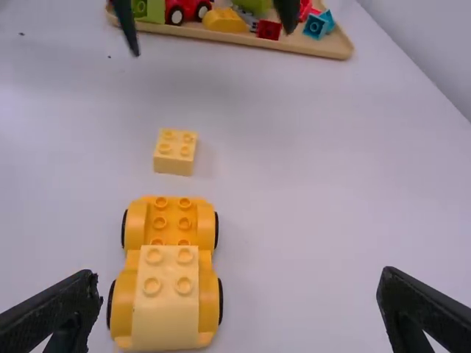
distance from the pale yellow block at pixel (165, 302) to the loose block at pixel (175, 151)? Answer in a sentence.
As the crow flies, the pale yellow block at pixel (165, 302) to the loose block at pixel (175, 151) is 12.6 centimeters.
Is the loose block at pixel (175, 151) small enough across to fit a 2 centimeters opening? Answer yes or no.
no
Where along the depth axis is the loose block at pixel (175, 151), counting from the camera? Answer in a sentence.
From where the picture was taken, the loose block at pixel (175, 151) is about 23.6 centimeters away.
